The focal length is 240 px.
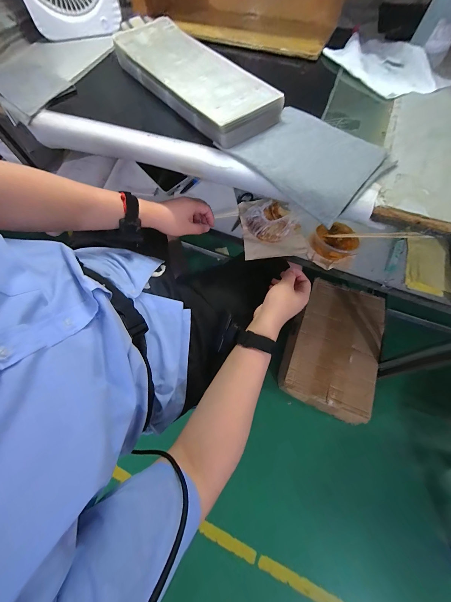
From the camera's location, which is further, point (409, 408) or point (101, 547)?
point (409, 408)

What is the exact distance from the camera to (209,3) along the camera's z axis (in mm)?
567

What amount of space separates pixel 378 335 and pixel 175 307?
33.20 inches

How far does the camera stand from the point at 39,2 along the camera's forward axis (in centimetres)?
49.5

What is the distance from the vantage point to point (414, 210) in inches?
12.47

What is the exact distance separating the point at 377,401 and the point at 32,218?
1.278 m

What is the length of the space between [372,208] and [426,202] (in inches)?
2.76

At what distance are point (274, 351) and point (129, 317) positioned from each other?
2.427ft

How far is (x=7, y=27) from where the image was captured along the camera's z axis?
19.87 inches

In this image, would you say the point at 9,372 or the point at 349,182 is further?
the point at 349,182

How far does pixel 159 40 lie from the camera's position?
0.443 m

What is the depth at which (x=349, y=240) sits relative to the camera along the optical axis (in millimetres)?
498

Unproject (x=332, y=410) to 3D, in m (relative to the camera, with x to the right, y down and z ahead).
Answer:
(0.374, 0.379, 0.876)

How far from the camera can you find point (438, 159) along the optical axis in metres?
0.352

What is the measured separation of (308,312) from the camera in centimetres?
94.8

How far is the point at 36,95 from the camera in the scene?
0.469 metres

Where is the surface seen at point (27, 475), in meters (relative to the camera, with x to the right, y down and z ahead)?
(-0.134, 0.116, 0.168)

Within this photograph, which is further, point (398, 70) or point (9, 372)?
point (398, 70)

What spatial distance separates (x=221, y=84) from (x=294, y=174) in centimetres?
20.9

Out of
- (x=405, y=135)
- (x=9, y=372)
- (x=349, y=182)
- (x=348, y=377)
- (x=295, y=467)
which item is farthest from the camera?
(x=295, y=467)

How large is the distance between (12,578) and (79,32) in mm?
930

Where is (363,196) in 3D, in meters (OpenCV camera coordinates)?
(0.190, -0.145, 0.327)

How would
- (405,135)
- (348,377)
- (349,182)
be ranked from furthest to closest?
(348,377)
(405,135)
(349,182)
